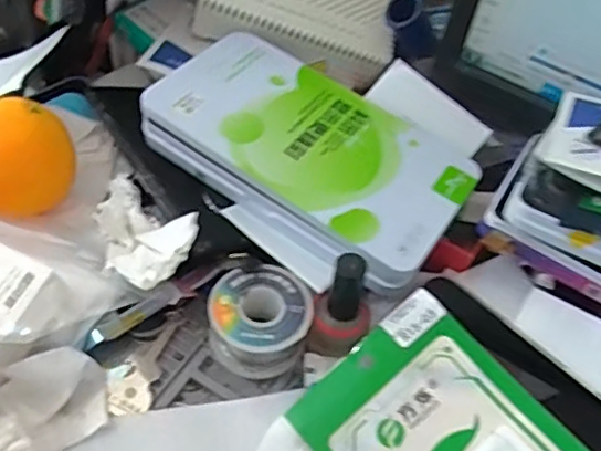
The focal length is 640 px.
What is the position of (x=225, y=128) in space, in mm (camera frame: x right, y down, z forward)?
(-44, -56, 376)

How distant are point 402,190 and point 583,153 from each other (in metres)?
0.098

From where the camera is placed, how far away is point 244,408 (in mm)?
341

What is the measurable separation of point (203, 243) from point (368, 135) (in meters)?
0.123

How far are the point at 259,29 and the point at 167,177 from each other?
133 mm

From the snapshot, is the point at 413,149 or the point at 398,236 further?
the point at 413,149

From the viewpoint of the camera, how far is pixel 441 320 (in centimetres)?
33.6

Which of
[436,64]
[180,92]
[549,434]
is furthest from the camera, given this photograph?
[436,64]

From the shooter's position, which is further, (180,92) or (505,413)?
(180,92)

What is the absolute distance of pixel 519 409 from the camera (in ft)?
1.053

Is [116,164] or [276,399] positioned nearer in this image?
[276,399]

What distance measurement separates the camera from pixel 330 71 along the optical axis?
1.538ft

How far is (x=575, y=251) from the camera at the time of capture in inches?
13.17

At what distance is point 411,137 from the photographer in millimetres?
402

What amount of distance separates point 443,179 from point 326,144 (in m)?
0.073

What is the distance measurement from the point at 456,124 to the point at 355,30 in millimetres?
105

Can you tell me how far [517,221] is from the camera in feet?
1.146

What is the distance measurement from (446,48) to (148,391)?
29.1 centimetres

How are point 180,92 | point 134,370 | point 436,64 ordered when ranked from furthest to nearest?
1. point 436,64
2. point 180,92
3. point 134,370

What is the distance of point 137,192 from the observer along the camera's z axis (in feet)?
1.229

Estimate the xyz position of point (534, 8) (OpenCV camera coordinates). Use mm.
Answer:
(142, -132, 392)

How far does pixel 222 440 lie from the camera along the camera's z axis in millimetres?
328

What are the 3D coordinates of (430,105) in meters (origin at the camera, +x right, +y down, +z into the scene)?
(0.086, -0.080, 0.428)
